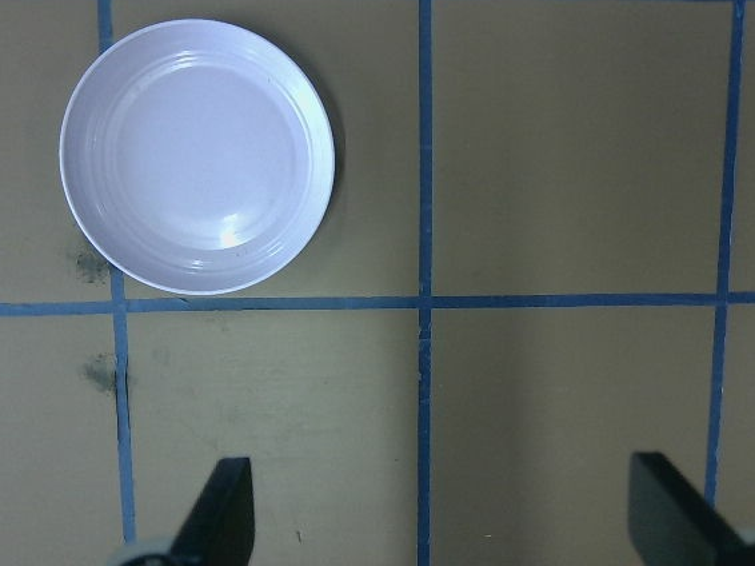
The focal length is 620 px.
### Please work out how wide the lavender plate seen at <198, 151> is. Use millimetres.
199 mm.

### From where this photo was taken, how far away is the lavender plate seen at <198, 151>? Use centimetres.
47.1 cm.

